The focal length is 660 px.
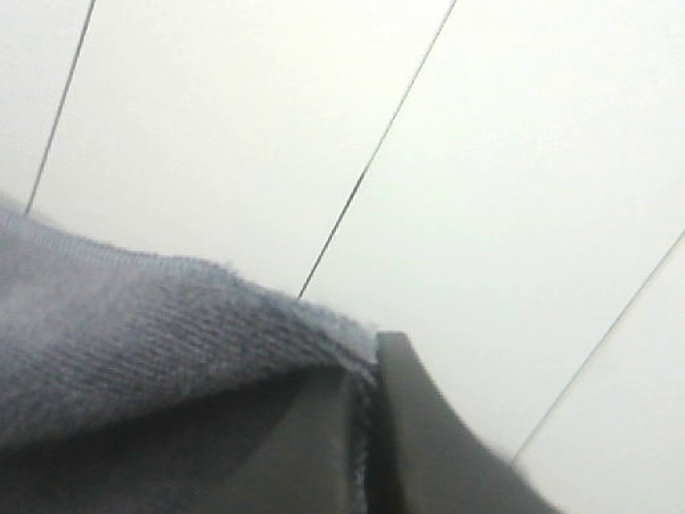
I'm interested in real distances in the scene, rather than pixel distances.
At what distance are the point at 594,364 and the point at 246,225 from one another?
559 millimetres

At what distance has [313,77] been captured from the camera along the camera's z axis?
911mm

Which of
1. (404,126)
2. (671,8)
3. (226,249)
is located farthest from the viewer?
(226,249)

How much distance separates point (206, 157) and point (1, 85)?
1.123 ft

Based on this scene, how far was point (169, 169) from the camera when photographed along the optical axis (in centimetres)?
102.7

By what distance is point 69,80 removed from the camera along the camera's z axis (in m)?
1.012

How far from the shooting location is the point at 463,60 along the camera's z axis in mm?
850

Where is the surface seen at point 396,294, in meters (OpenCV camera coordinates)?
(0.082, 0.056, 1.013)

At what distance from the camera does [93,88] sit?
1.007m

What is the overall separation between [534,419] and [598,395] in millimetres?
102

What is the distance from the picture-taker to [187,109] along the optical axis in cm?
98.1

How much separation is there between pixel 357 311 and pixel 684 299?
46.4 centimetres

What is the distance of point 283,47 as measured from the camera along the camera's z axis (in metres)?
0.905

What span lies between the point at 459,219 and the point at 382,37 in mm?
274

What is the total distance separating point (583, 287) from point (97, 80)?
0.773 meters

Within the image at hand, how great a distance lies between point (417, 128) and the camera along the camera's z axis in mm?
903

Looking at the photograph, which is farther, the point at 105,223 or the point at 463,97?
the point at 105,223

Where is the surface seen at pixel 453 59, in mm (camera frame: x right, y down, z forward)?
(145, -259, 853)

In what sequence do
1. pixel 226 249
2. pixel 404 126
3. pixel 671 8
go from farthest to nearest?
pixel 226 249 → pixel 404 126 → pixel 671 8

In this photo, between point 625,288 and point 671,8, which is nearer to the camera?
point 671,8

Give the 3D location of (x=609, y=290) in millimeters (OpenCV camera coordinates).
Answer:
(372, 46, 923)

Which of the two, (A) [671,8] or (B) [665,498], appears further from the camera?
(B) [665,498]

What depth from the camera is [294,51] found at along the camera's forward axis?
35.55 inches
